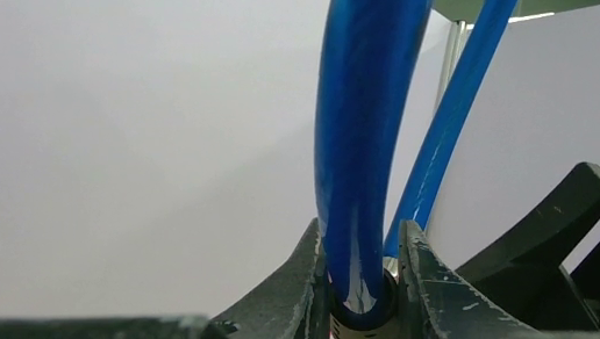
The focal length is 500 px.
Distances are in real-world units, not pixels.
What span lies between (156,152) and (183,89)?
0.342ft

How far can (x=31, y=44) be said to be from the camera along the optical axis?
67.7 centimetres

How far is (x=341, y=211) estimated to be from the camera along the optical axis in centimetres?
9.9

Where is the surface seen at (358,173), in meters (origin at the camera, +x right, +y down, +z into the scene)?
(0.011, 0.001, 0.092)

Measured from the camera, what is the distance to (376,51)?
0.08m

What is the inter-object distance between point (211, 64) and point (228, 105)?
0.230 feet

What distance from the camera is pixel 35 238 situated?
695 mm

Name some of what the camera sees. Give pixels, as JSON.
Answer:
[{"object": "blue cable", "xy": [378, 59]}]

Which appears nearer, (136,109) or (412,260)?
(412,260)

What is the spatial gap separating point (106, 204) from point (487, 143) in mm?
769

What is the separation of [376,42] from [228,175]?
789 millimetres

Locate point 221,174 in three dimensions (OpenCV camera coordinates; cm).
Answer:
(-12.5, 0.8, 84.7)

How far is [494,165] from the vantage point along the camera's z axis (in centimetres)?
104.9

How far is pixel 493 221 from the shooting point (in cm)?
102.3

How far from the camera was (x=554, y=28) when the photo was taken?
3.324ft

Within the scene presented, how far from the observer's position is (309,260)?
0.11 meters

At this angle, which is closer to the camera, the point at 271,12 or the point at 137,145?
the point at 137,145

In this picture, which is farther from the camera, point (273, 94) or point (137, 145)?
point (273, 94)
